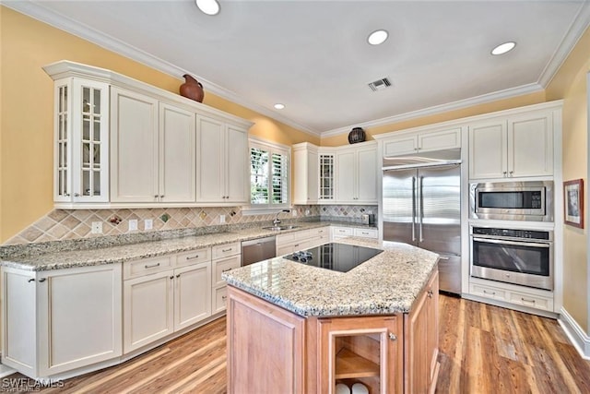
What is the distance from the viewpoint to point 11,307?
69.3 inches

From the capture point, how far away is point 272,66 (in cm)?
272

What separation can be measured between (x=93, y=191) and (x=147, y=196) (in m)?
0.40

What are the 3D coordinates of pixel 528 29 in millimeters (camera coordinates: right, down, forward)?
(2048, -1470, 2107)

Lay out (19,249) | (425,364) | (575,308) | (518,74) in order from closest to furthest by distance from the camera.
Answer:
1. (425,364)
2. (19,249)
3. (575,308)
4. (518,74)

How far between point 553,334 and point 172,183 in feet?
13.6

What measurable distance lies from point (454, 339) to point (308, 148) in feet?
11.3

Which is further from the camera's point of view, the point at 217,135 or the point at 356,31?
the point at 217,135

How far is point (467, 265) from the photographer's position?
3230mm

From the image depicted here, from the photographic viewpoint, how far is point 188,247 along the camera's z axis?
2350mm

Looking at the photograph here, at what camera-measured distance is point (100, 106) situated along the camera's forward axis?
2037mm

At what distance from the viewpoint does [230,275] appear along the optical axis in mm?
1412

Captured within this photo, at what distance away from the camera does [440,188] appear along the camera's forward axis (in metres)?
3.35

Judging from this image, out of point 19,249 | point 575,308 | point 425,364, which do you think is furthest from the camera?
point 575,308

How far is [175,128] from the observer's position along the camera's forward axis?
2547 mm

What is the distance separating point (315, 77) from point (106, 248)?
2.87 meters

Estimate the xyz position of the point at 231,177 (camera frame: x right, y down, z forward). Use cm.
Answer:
(-83, -25, 316)

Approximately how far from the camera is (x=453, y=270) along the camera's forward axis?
3311 mm

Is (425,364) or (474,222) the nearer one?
(425,364)

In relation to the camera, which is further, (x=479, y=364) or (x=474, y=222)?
(x=474, y=222)

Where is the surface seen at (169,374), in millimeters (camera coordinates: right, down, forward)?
(-977, 1374, 1867)

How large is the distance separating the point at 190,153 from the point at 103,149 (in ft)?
2.61

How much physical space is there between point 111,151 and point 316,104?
2.80 meters
